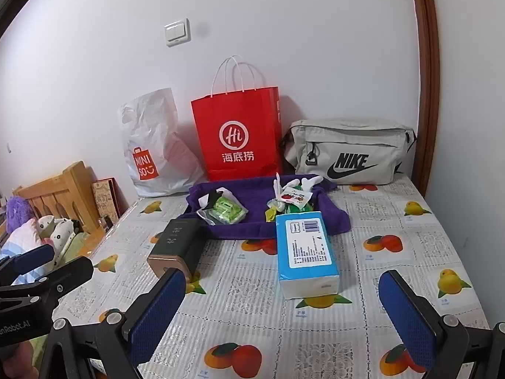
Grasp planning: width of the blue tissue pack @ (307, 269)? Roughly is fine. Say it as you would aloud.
nine centimetres
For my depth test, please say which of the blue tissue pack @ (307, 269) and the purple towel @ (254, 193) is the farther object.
the purple towel
